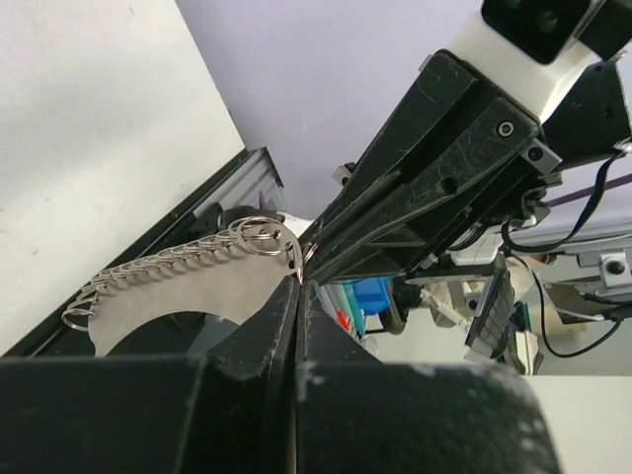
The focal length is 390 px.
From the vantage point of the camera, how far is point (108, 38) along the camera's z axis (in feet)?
1.604

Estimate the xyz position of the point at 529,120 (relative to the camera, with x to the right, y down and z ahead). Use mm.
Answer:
(90, -50, 160)

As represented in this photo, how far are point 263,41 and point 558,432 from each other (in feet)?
7.882

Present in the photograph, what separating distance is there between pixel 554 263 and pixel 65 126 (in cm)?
77.6

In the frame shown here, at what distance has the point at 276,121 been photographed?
737 millimetres

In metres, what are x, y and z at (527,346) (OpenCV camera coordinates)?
(1.465, 0.717, 2.635)

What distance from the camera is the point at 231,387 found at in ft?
0.137

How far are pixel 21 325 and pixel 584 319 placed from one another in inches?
26.95

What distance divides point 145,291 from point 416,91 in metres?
0.162

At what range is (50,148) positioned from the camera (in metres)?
0.407

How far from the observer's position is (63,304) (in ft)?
1.300

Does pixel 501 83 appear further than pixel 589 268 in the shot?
No

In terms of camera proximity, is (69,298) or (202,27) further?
(202,27)

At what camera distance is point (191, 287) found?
18.7 cm

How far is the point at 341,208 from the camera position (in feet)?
0.571

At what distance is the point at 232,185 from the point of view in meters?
0.678

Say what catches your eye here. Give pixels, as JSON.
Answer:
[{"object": "keyring", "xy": [283, 229]}]

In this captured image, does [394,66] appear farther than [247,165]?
No
